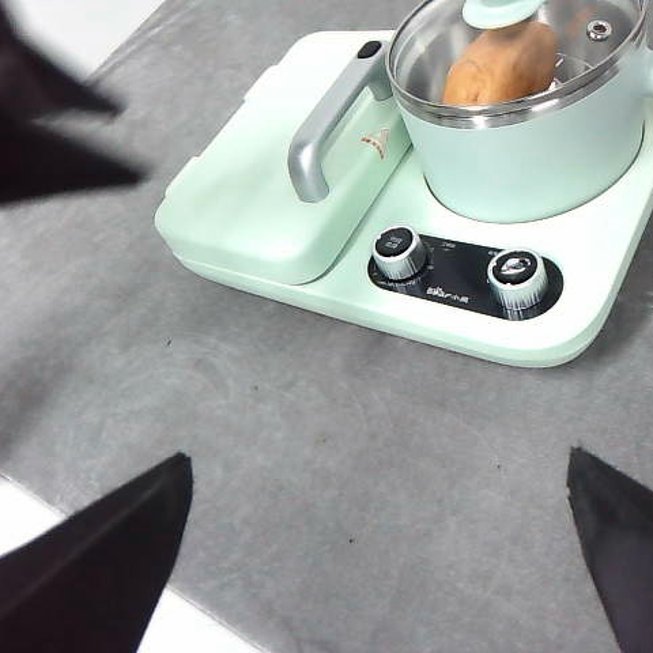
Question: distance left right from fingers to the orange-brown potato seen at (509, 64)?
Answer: right 7.7 centimeters

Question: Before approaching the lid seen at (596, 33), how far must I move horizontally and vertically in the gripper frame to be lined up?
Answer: right 12.5 centimeters / up 10.0 centimeters

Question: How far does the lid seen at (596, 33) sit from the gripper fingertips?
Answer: approximately 33.0 centimeters

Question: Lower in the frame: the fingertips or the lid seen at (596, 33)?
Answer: the fingertips

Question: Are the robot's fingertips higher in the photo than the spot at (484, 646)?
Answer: yes

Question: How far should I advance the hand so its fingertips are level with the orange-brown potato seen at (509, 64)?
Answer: approximately 29.6 centimeters

